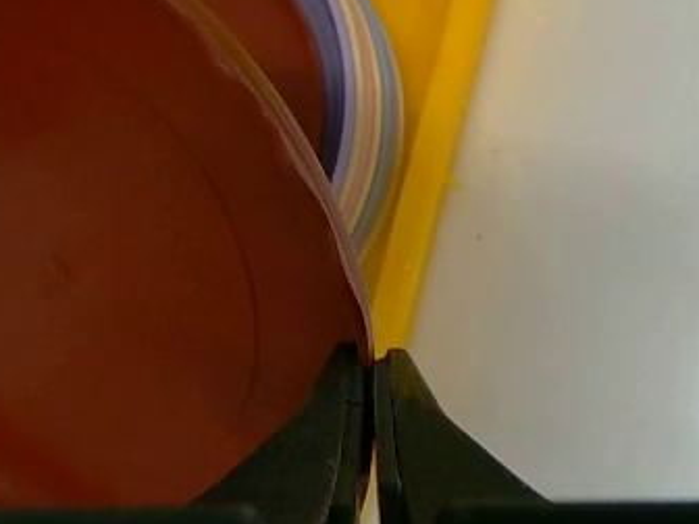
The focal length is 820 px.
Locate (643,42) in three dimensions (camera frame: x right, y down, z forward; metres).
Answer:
(0.124, -0.093, 0.337)

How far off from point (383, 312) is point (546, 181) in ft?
0.32

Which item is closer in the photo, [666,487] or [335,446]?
[335,446]

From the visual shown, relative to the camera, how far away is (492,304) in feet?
1.16

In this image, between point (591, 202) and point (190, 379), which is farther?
point (591, 202)

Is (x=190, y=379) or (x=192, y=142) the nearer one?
(x=192, y=142)

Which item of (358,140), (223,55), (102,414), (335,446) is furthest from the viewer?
(358,140)

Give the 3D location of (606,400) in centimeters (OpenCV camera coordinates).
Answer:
(10.6, 5.7, 33.3)

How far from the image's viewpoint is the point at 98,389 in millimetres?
193

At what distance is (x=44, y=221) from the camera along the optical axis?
18.6 centimetres

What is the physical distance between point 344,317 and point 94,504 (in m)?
0.09

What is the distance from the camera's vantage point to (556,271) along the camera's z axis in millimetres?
345

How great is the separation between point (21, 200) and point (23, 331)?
0.110 ft

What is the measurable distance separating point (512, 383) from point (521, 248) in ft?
0.19

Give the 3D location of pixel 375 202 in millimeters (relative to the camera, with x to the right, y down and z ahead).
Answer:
(10, -24, 329)

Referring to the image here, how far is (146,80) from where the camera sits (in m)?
0.16

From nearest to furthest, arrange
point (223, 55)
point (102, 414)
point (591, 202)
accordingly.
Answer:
point (223, 55) → point (102, 414) → point (591, 202)

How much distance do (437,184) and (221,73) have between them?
175mm

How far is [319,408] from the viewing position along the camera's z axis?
0.11m

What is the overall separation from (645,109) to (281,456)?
287 millimetres

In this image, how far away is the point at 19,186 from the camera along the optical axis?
0.608 feet

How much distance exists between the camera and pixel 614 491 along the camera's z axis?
1.081 ft

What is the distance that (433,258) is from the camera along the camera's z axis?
0.37 m
